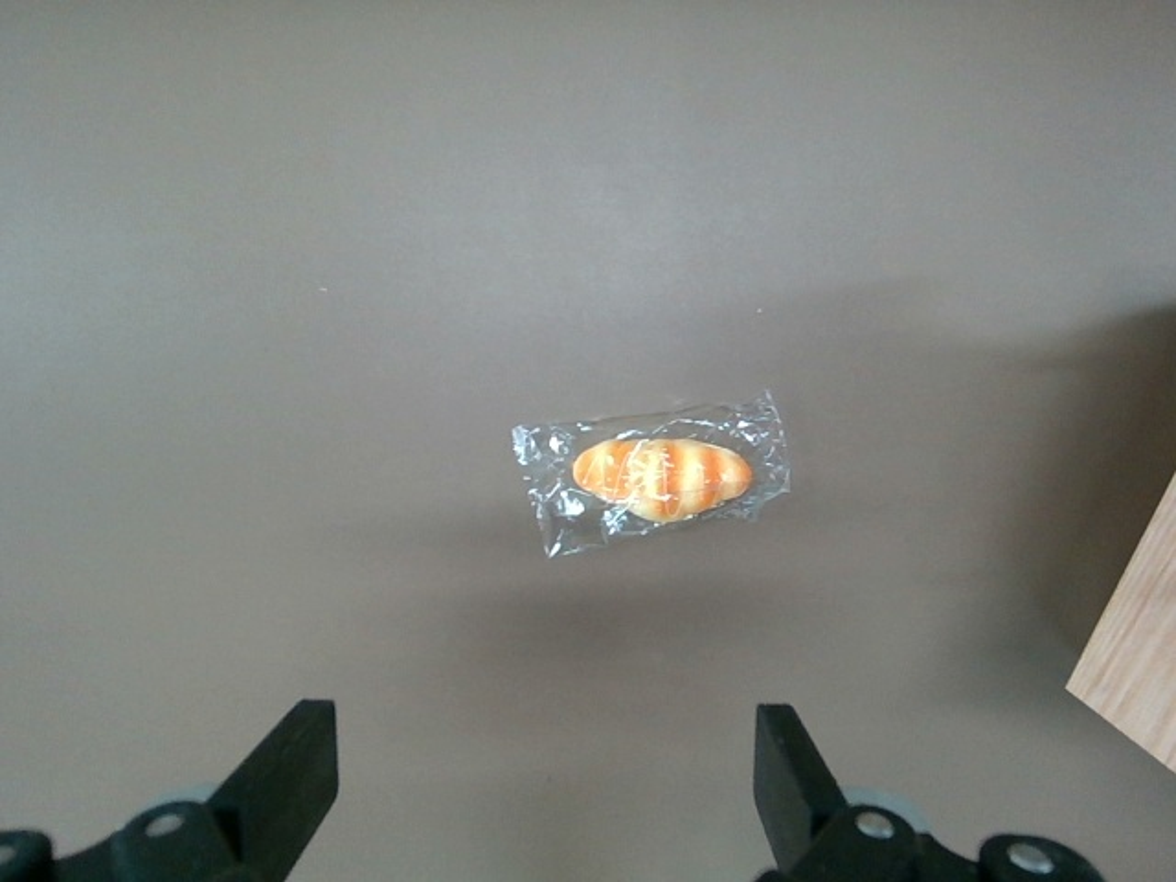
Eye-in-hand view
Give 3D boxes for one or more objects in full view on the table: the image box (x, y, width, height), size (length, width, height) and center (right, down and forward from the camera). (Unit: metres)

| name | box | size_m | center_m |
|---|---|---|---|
| plastic wrapped bread | [513, 391, 277, 166] | [0.198, 0.099, 0.032] | [0.051, 0.025, 0.529] |

